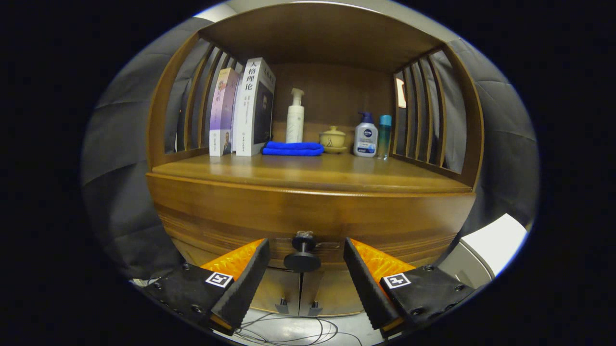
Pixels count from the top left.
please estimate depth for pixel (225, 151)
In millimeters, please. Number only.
315
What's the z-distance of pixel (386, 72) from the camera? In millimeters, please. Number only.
382
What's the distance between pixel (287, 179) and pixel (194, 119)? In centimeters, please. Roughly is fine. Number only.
30
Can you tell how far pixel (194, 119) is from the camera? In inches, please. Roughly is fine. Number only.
10
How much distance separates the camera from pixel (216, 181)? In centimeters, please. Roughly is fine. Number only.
15
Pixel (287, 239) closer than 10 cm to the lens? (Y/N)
N.
